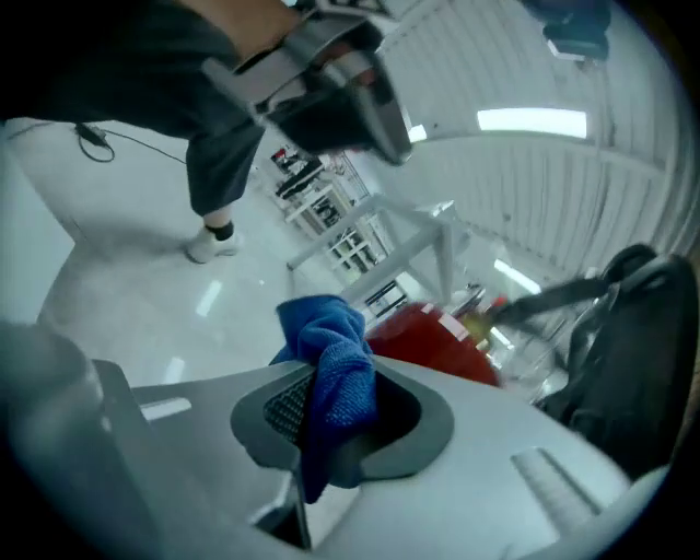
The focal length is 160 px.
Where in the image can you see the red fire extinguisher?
[429,338]

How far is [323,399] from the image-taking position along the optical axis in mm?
70

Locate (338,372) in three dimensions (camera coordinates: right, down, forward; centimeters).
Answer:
(-0.5, 4.9, 7.5)

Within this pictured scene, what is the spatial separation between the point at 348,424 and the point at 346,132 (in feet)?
0.71

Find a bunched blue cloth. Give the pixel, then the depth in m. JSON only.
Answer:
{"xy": [331, 378], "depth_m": 0.074}

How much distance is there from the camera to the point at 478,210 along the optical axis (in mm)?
2748

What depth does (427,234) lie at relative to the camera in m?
0.60

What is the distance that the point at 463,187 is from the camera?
8.870 ft

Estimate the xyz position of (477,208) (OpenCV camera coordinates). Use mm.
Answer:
(2633, -1365, 2736)

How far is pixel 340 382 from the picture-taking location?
0.239ft

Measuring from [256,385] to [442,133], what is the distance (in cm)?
367.5

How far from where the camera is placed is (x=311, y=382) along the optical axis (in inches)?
3.22

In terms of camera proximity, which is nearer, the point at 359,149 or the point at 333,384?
the point at 333,384

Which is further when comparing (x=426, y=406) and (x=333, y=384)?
(x=333, y=384)

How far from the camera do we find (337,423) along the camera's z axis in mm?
61

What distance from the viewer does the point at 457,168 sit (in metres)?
2.48

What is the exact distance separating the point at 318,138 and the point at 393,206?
0.77 m

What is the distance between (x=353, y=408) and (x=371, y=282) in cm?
57.8
